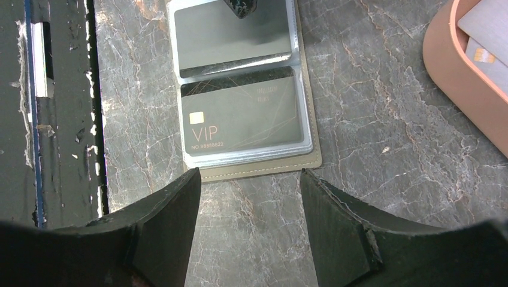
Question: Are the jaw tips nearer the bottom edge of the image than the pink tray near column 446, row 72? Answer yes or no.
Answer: Yes

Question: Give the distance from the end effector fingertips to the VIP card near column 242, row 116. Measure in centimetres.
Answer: 5.3

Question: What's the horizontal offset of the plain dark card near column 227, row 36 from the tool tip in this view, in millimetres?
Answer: 17 to the left

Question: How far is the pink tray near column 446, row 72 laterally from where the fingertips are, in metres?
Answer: 0.117 to the right

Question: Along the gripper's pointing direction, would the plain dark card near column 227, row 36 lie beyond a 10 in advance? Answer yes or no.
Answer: No

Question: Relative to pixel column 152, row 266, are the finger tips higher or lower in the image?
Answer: Higher

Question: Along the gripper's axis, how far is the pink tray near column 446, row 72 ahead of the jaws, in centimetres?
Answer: 4.9

